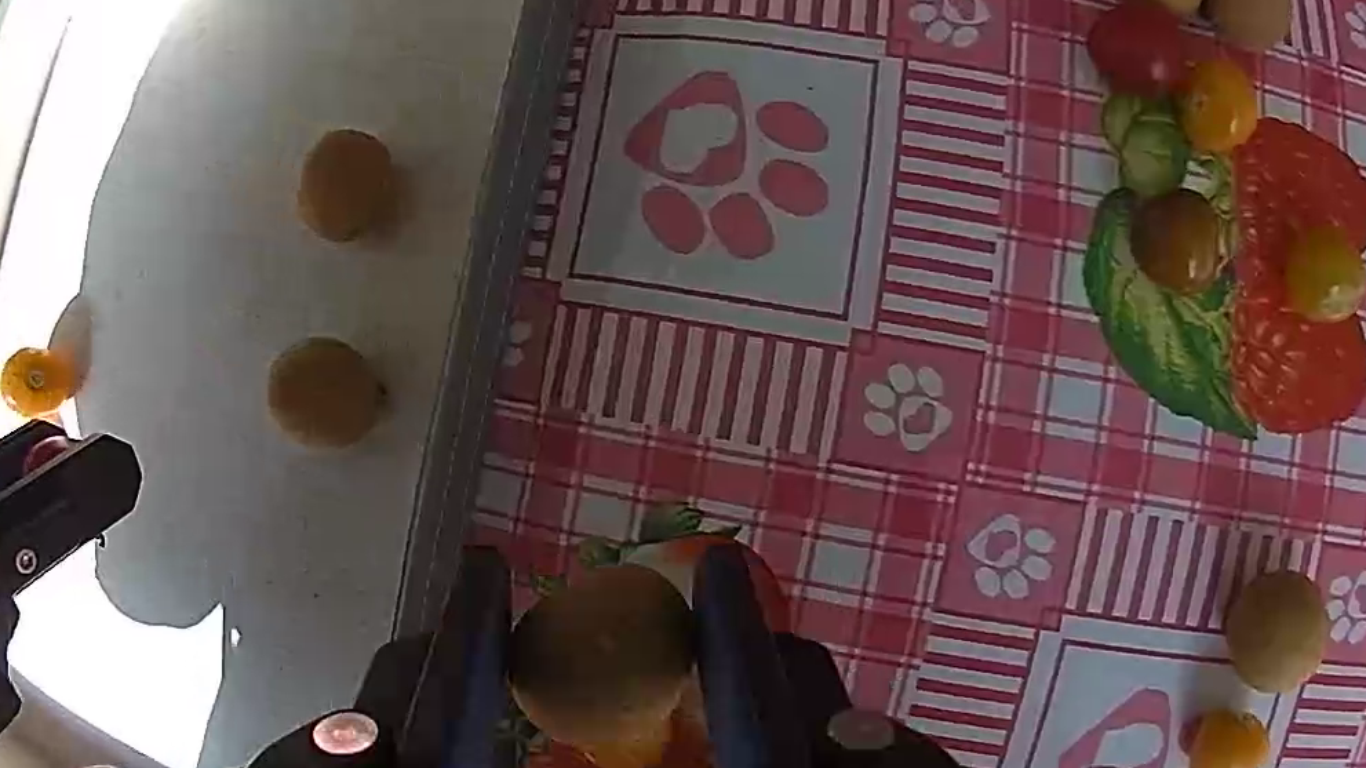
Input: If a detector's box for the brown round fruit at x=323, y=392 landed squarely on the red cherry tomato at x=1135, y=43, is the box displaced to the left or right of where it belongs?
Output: right
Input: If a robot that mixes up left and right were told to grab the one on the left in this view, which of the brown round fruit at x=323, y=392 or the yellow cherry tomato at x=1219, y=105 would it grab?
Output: the yellow cherry tomato
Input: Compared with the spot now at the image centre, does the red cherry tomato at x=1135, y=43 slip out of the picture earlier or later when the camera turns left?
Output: earlier
